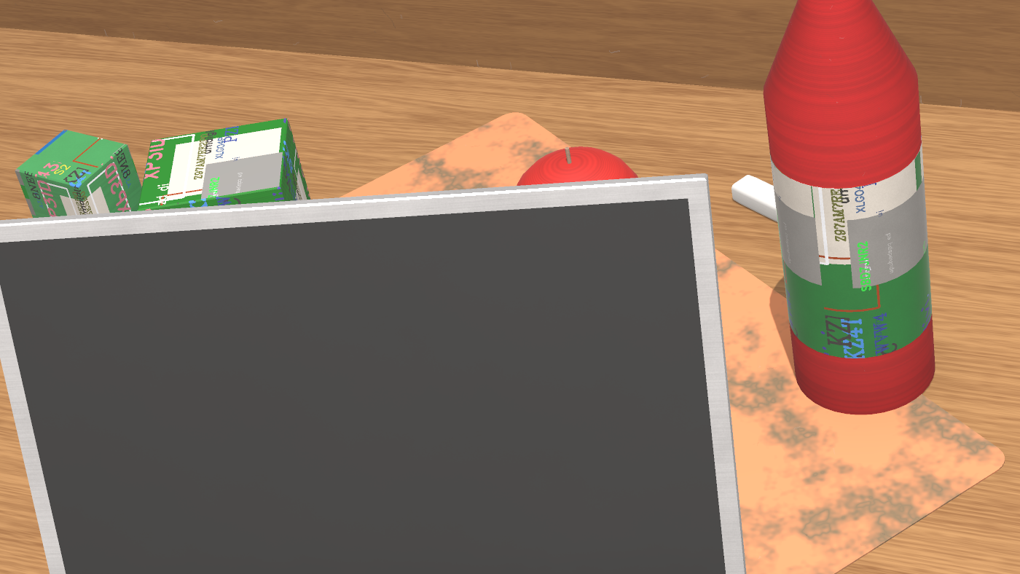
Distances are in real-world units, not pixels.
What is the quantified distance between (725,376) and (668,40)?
774 millimetres

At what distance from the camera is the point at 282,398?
3.295 ft

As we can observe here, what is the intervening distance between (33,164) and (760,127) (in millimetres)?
480

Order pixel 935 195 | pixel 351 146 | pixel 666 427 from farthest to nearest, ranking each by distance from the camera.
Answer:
1. pixel 351 146
2. pixel 935 195
3. pixel 666 427

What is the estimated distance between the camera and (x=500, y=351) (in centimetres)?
97.5

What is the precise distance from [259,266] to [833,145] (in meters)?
0.282

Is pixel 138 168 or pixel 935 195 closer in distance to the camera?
pixel 935 195

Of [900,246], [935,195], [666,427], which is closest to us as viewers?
[666,427]

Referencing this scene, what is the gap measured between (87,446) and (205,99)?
0.505 meters

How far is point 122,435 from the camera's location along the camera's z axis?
1027mm

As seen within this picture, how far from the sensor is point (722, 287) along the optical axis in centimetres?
121.8

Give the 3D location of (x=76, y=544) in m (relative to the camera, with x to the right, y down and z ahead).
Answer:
(-0.221, 0.131, 1.056)

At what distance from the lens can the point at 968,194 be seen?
4.101 ft

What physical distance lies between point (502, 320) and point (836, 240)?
0.613 ft

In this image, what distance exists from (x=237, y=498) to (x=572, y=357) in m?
0.189

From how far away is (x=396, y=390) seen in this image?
99.2 centimetres

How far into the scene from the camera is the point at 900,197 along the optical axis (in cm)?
103.3

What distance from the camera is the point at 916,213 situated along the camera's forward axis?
105.0 cm

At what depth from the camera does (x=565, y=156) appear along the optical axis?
1.218 meters

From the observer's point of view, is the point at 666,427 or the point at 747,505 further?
the point at 747,505

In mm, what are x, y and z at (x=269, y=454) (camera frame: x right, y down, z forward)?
(-118, 82, 1017)

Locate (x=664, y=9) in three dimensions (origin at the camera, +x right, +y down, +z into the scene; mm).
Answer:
(124, -224, 1678)

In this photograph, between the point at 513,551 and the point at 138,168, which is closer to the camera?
the point at 513,551
